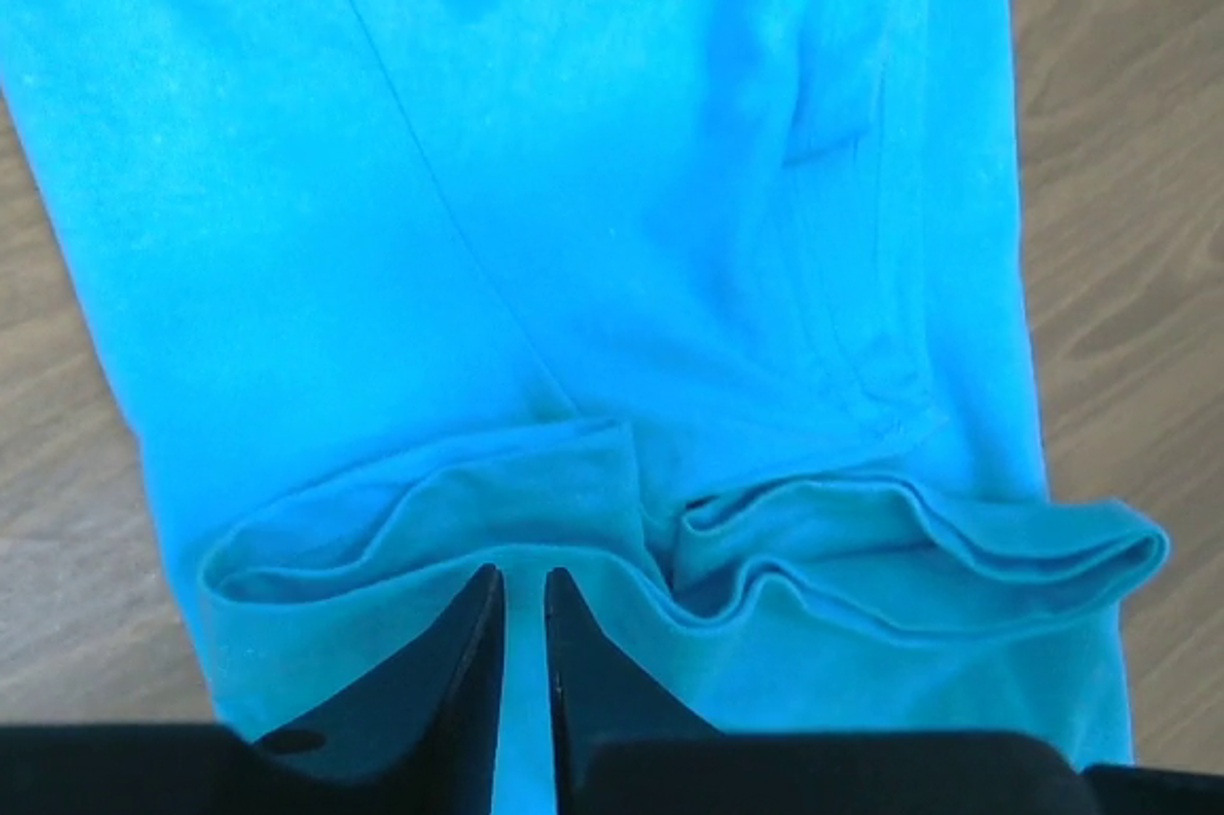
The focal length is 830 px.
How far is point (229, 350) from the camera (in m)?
0.163
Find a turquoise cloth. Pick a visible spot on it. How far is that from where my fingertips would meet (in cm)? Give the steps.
Where the fingertips would meet: pixel (520, 584), depth ≈ 14.9 cm
Turquoise cloth: pixel (604, 269), depth ≈ 17.8 cm
Ahead = object depth − fingertip depth = 17.8 − 14.9 = 2.9 cm
Right of the fingertips ≈ 1.7 cm
Down from the fingertips ≈ -6.4 cm
Straight-line distance = √(ahead² + right² + down²) = √(2.9² + 1.7² + (-6.4)²) = 7.2 cm
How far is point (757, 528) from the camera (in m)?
0.179
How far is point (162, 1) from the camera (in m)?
0.155
